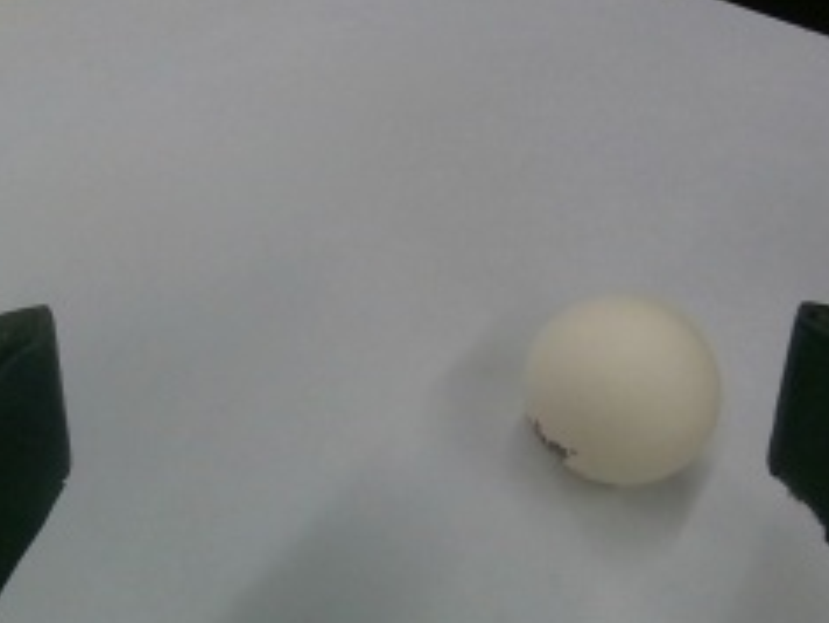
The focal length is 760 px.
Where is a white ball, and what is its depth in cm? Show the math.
Location: (620, 372)
Edge pixels: (526, 392), (718, 392)
Span in the image = 718 - 526 = 192 px
Physical span ~ 3.8 cm
Depth = focal length * physical span / span in the image = 760 * 3.8 / 192 = 15.0 cm
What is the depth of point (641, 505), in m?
0.17
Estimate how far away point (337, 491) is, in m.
0.16
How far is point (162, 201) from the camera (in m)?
0.23
